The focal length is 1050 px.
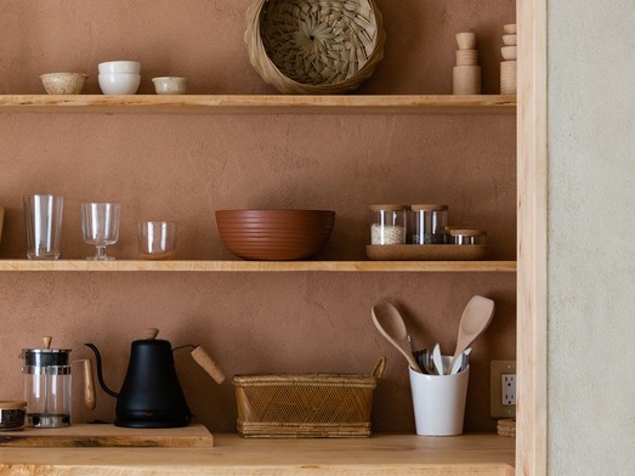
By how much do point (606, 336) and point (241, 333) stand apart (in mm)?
1022

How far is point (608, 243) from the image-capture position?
204cm

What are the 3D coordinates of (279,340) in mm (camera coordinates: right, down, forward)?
(-98, 266, 2730)

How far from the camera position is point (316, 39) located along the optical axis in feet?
8.82

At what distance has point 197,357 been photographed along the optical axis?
2596mm

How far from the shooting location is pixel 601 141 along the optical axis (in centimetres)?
205

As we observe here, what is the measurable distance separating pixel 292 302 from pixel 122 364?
46 centimetres

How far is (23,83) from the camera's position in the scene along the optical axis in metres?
2.67

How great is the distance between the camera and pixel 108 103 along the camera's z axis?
2.49 meters

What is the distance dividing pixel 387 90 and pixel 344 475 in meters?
1.03

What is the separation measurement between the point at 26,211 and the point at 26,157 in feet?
0.61

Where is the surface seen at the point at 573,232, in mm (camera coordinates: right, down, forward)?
(495, -11, 2036)

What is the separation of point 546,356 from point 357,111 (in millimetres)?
901

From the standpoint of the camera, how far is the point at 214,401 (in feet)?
8.90

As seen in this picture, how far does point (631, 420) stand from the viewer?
6.65ft

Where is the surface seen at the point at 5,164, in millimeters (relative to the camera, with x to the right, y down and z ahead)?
(-800, -188, 2667)

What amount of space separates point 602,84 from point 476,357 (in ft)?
3.16

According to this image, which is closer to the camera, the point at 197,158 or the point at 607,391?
the point at 607,391

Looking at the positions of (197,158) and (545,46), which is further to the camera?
(197,158)

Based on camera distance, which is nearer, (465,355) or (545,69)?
(545,69)

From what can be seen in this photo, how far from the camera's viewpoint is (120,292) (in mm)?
2693
